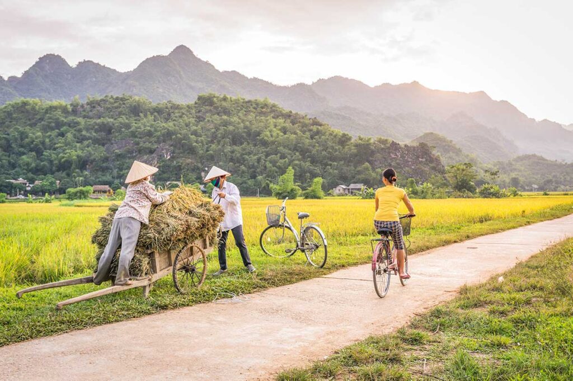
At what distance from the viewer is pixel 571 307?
4.60 meters

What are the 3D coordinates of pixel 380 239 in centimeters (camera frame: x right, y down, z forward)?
(119, 63, 567)

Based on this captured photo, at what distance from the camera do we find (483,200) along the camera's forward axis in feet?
128

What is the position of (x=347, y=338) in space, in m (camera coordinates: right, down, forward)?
(0.55, 1.35, 4.10)

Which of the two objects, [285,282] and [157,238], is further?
[285,282]

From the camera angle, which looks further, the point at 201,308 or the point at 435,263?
the point at 435,263

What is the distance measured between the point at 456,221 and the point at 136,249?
1408 cm

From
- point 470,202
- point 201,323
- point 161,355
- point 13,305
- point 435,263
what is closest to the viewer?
point 161,355

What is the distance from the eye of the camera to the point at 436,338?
13.1 ft

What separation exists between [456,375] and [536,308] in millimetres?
2183

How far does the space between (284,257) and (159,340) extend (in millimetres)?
4540

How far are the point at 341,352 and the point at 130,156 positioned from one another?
258 ft

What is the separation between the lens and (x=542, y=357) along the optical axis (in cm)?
333

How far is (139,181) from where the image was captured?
5316mm

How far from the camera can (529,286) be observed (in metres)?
5.80

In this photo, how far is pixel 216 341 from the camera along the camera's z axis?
4.04 meters

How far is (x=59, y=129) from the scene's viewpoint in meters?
76.7

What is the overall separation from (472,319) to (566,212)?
78.9 ft

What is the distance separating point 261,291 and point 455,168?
62.6 metres

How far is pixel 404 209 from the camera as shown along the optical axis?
857 inches

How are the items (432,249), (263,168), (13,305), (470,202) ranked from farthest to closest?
(263,168)
(470,202)
(432,249)
(13,305)

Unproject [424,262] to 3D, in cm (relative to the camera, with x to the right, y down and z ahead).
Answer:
(256, 135, 834)
